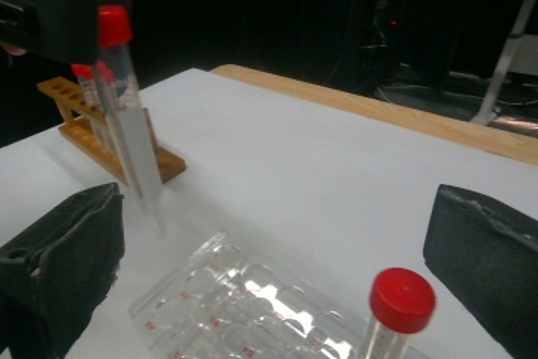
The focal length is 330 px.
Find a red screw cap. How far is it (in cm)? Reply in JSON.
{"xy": [402, 293], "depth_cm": 11.2}
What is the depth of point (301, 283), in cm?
18.7
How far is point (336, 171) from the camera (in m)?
0.37
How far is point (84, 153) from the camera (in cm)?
45.8
